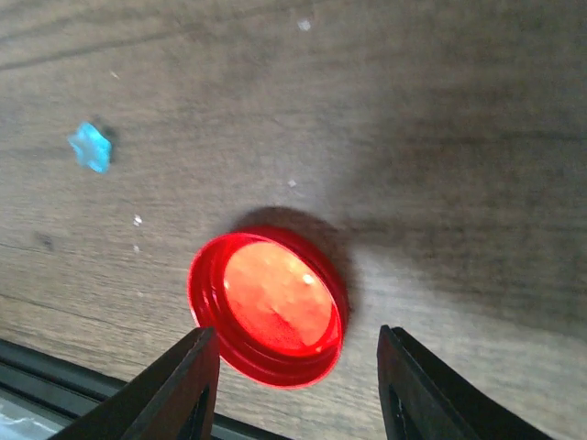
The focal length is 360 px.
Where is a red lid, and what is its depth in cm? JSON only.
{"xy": [263, 286], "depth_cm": 14.1}
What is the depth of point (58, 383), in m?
0.251
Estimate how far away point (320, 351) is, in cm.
13.7
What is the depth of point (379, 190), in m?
0.112
